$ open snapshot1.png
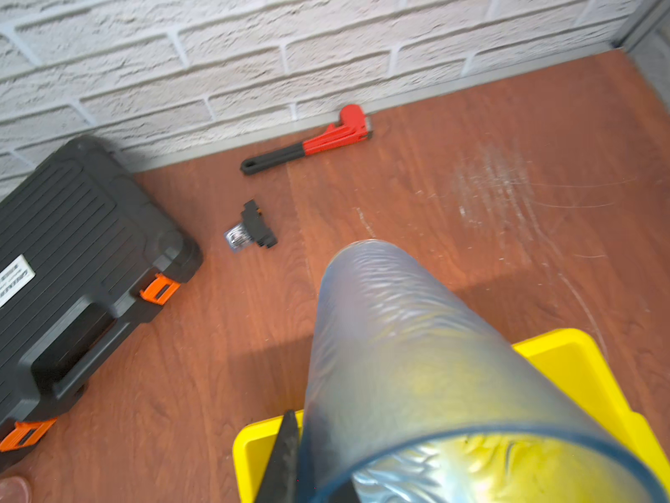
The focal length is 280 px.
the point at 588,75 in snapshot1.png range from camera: 52.6 cm
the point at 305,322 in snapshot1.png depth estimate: 39.8 cm
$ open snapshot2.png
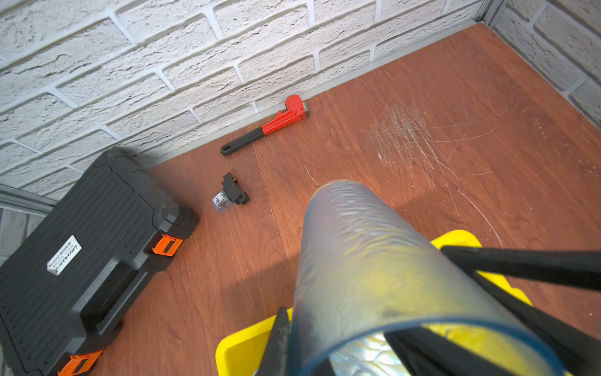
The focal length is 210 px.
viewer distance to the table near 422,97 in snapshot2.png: 45.6 cm
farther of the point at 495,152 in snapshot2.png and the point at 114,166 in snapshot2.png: The point at 114,166 in snapshot2.png
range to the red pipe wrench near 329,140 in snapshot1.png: 47.0 cm
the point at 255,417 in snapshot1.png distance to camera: 35.9 cm
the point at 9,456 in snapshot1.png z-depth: 30.0 cm
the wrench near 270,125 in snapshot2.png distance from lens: 49.1 cm
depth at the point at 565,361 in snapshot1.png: 31.8 cm
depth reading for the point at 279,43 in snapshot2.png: 43.1 cm
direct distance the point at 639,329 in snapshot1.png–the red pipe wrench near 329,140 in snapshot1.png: 48.3 cm
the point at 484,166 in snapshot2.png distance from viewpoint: 38.7 cm
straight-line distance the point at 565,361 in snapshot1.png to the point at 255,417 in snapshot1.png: 36.1 cm
